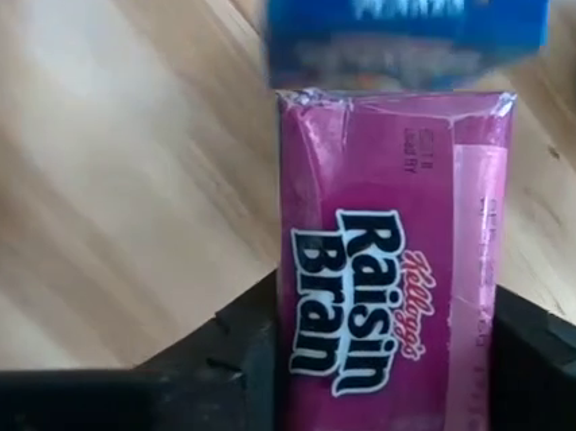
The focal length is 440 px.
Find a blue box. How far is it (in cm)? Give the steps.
Location: (385, 24)
Edge pixels: (267, 24), (545, 24)
Size in pixels = 545 - 267 = 278 px
True size ≈ 7.0 cm
Depth = focal length * true size / size in pixels = 440 * 7.0 / 278 = 11.1 cm
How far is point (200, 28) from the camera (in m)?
0.22
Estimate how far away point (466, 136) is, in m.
0.07
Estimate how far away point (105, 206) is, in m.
0.22
